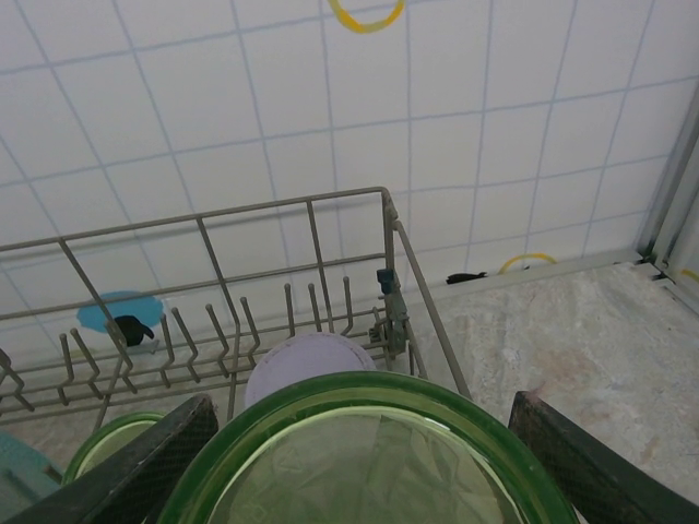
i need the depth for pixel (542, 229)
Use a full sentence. Pixel (542, 229) sits 49.6 cm from the camera.
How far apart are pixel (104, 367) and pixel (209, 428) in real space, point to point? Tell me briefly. Straight-line distance, pixel (104, 367) to pixel (209, 428): 45.6 cm.
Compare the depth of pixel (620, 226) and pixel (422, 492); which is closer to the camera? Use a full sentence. Between pixel (620, 226) and pixel (422, 492), the one that comes first in depth is pixel (422, 492).
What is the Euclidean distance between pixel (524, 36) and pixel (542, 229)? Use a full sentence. Pixel (542, 229) lies at a distance from pixel (524, 36) of about 21.7 cm.
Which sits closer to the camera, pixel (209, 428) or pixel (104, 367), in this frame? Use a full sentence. Between pixel (209, 428) and pixel (104, 367), the lens is nearest to pixel (209, 428).
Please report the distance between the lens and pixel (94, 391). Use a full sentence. The camera is separated from pixel (94, 391) by 40.8 cm.
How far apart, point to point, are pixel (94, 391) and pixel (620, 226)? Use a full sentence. A straight line from pixel (94, 391) to pixel (620, 226) would be 60.7 cm long.
